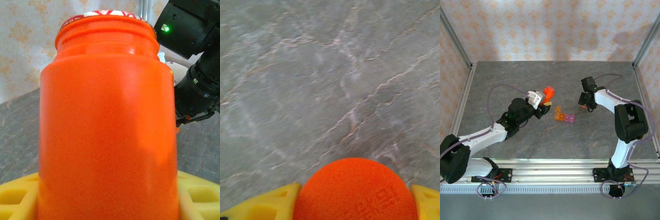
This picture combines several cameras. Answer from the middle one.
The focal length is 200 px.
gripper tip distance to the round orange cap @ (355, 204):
1.9 cm
